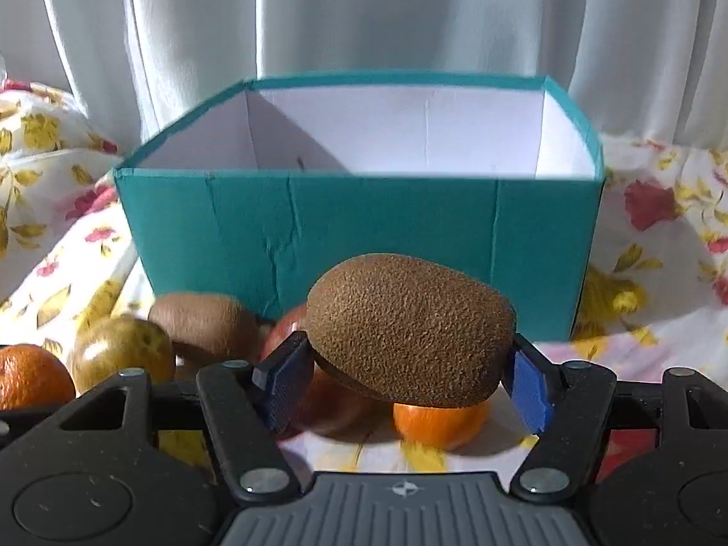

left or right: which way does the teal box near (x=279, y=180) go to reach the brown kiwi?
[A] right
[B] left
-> [A]
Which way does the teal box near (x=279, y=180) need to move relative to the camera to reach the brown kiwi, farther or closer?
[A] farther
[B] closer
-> [B]
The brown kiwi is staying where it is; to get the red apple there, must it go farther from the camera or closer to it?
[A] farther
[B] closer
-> [B]
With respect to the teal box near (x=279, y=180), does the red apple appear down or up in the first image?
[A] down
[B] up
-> [A]
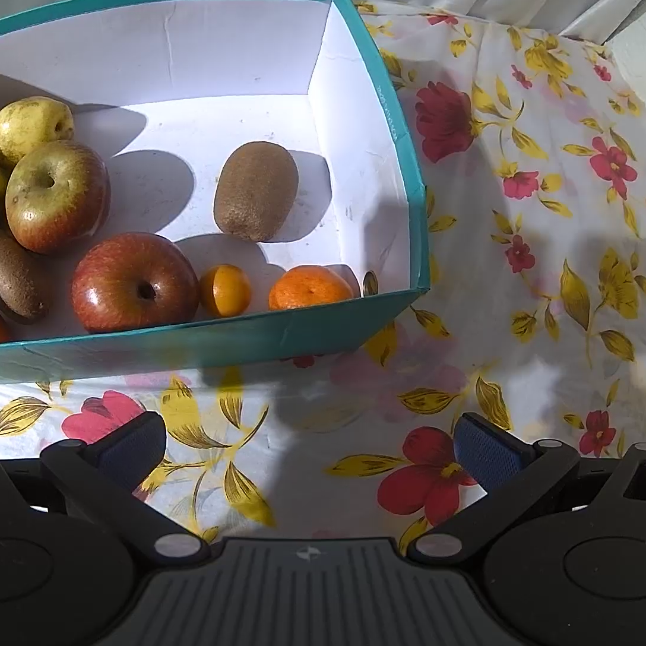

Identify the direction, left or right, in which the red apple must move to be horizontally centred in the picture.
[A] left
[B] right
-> [B]
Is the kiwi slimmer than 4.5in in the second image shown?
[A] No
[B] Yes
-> [B]
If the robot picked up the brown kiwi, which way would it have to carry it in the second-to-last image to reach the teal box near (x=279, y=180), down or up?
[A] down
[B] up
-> [B]
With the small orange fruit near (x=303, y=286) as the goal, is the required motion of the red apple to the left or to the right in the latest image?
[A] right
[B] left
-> [A]
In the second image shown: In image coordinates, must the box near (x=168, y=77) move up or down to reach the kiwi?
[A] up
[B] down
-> [B]
